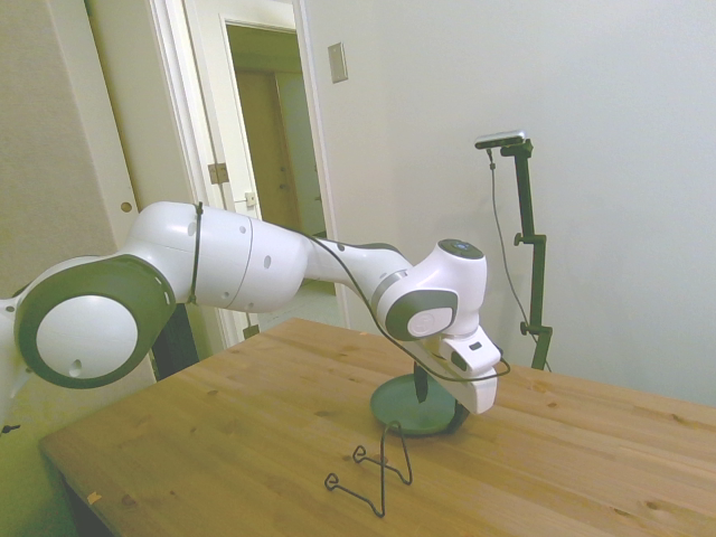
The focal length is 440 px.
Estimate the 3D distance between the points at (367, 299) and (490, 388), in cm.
22.9
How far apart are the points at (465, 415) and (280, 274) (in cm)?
44.9
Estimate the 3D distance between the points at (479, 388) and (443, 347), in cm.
7.8
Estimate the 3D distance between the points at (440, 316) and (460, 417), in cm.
23.4
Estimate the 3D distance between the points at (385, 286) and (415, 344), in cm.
20.5
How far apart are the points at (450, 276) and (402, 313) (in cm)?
8.7
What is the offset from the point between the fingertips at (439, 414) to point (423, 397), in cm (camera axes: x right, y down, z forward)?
-2.5, -2.4, 2.3
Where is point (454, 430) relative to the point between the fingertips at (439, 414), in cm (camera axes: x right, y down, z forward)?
1.8, 1.1, -4.8
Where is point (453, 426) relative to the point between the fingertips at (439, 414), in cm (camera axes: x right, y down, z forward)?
1.6, 0.4, -5.0
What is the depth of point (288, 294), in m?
0.488
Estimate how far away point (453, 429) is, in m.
0.751
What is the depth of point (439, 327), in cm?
60.7
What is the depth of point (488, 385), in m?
0.654
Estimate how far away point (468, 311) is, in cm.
63.9
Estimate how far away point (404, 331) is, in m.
0.594
